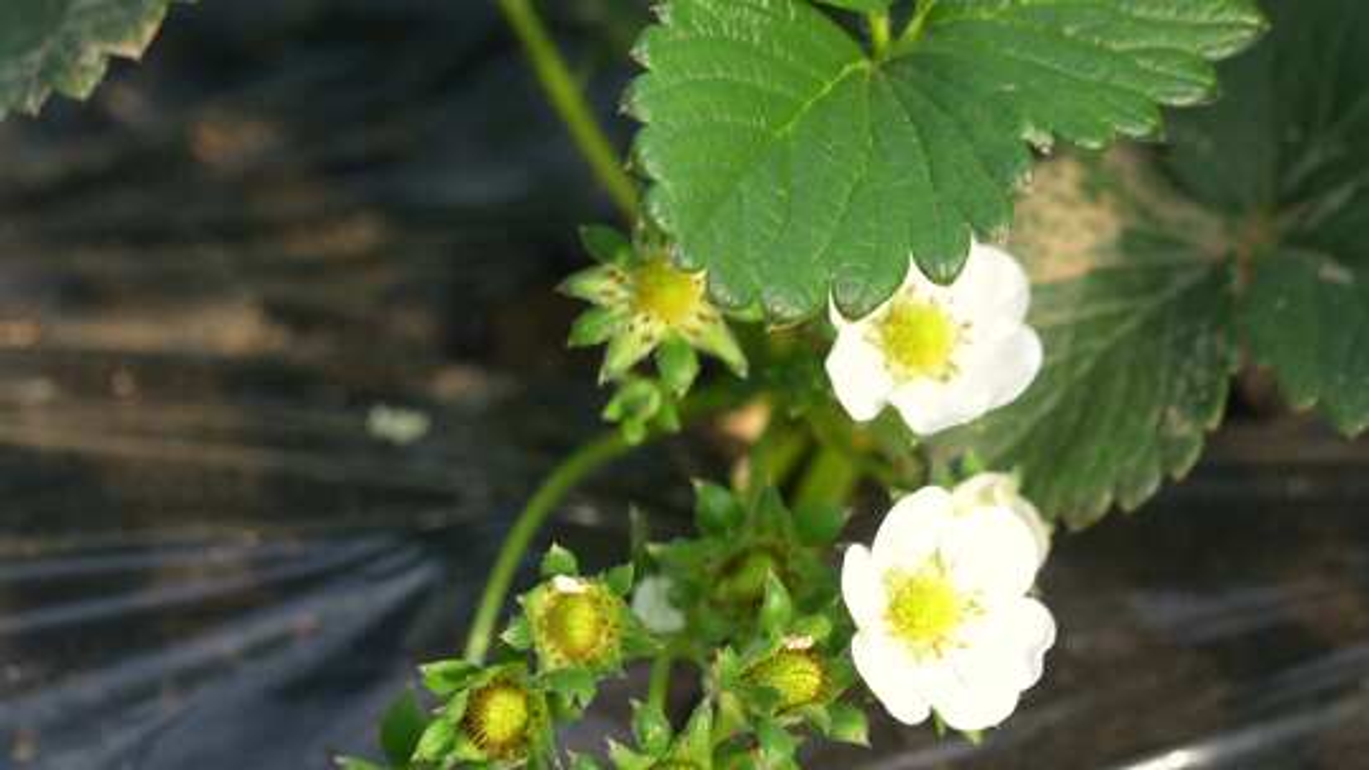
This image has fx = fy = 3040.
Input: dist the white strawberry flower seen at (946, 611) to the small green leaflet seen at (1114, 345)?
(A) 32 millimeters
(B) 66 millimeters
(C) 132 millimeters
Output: (B) 66 millimeters
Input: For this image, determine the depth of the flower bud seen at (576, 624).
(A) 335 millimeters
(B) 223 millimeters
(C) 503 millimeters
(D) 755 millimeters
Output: (A) 335 millimeters
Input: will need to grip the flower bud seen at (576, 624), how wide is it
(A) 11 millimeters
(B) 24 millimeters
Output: (A) 11 millimeters
